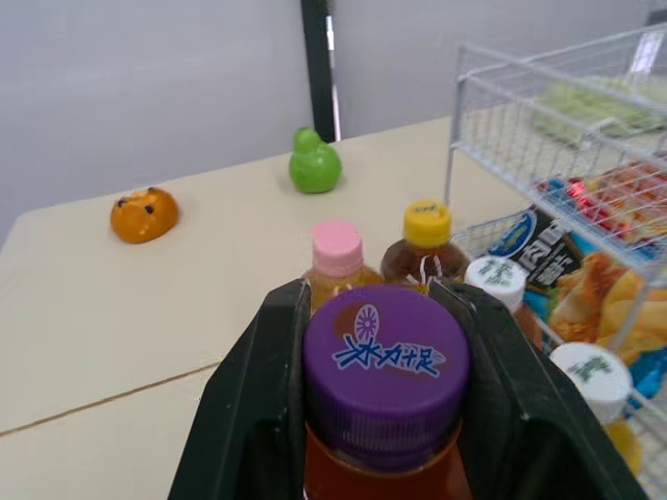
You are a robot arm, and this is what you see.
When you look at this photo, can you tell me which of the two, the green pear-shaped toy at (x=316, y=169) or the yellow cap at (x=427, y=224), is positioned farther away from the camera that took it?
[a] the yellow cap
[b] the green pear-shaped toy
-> b
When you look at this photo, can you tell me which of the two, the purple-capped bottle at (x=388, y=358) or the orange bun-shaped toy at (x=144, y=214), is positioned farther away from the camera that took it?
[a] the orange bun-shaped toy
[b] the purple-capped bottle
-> a
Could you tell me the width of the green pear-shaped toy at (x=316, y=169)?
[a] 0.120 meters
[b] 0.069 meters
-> b
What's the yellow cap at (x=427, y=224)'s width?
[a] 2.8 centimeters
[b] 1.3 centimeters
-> a
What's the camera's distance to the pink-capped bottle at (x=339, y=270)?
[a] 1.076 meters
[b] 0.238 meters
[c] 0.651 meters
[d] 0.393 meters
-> b
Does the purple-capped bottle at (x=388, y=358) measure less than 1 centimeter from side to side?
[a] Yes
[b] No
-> b
